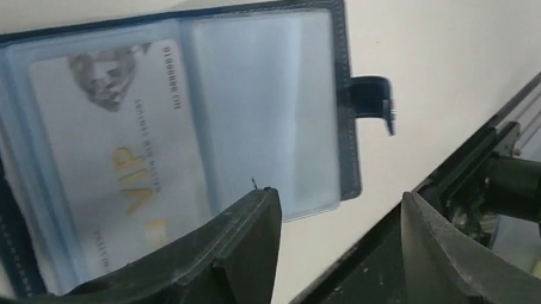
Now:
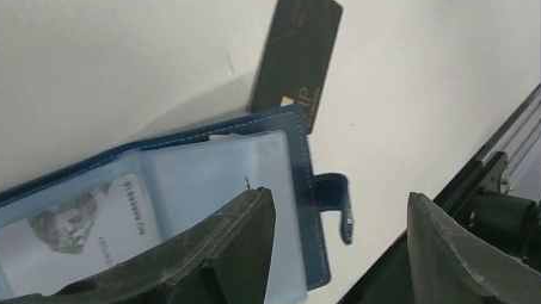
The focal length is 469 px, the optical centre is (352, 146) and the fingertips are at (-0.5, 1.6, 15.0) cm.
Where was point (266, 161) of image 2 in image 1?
[310, 42]
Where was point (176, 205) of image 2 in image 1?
[213, 82]
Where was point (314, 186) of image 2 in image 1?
[351, 87]
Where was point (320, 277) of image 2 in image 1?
[352, 188]
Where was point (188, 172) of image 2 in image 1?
[228, 45]
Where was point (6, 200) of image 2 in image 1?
[45, 35]
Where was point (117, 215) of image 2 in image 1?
[155, 80]
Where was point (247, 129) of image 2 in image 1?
[290, 8]
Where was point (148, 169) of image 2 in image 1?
[187, 38]
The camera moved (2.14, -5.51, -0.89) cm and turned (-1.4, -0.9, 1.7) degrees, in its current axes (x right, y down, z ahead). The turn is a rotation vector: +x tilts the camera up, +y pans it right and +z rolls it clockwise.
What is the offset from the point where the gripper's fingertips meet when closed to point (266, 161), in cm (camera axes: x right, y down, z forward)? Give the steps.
Match in image 1: (310, 42)
Lens distortion: small
Without the rotation = (310, 42) rotated by (1.4, 0.9, -1.7) degrees = (314, 31)
Disparity in y = 31 - 161 = -130 px
Pixels from centre = 31 - 146 = -115 px
Depth = (focal length × move down - pixels from centre × move ahead) / disparity = (469 × (-5.51) - (-115) × (-0.89)) / (-130) = (-2584.19 - 102.35) / (-130) = -2686.54 / (-130) = 20.7 cm
Right of the camera = (x - centre x) × depth / focal length = (266 - 352) × 20.7 / 469 = -3.8 cm
Down from the camera = (y - centre y) × depth / focal length = (161 - 146) × 20.7 / 469 = 0.7 cm
Offset = (right, down, depth) - fingertips = (-3.8, 0.7, 20.7) - (-0.5, 1.6, 15.0) = (-3.3, -0.9, 5.7) cm
Would the fingertips close on that exact spot? no
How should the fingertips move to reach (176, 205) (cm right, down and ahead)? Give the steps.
Match in image 1: (213, 82)
Lens distortion: small
Without the rotation = (213, 82) rotated by (1.4, 0.9, -1.7) degrees = (219, 75)
Disparity in y = 75 - 205 = -130 px
Pixels from centre = 75 - 146 = -71 px
Depth = (focal length × move down - pixels from centre × move ahead) / disparity = (469 × (-5.51) - (-71) × (-0.89)) / (-130) = (-2584.19 - 63.19) / (-130) = -2647.38 / (-130) = 20.4 cm
Right of the camera = (x - centre x) × depth / focal length = (176 - 352) × 20.4 / 469 = -7.7 cm
Down from the camera = (y - centre y) × depth / focal length = (205 - 146) × 20.4 / 469 = 2.6 cm
Offset = (right, down, depth) - fingertips = (-7.7, 2.6, 20.4) - (-0.5, 1.6, 15.0) = (-7.2, 1.0, 5.4) cm
Would the fingertips close on that exact spot? no
